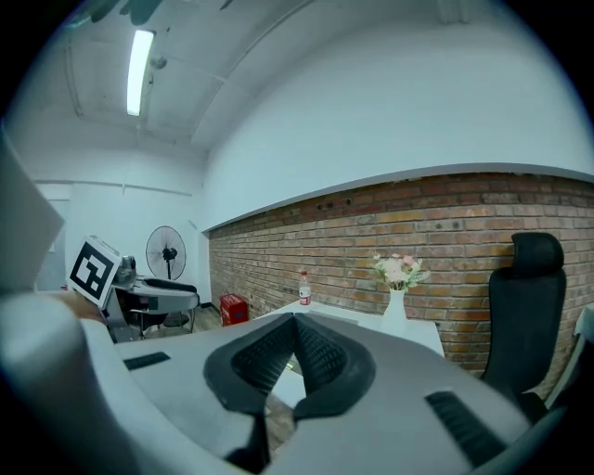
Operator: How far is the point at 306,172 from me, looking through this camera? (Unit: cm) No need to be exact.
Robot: It's roughly 76 centimeters from the lens.
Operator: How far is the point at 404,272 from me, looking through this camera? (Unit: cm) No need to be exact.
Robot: It's roughly 42 centimeters from the lens.
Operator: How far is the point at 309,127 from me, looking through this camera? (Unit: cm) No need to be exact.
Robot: It's roughly 75 centimeters from the lens.
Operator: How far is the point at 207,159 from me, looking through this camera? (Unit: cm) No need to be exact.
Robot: It's roughly 227 centimeters from the lens.
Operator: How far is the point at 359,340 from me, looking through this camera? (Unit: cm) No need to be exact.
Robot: It's roughly 6 centimeters from the lens.
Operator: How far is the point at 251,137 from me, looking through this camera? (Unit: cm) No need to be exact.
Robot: It's roughly 120 centimeters from the lens.
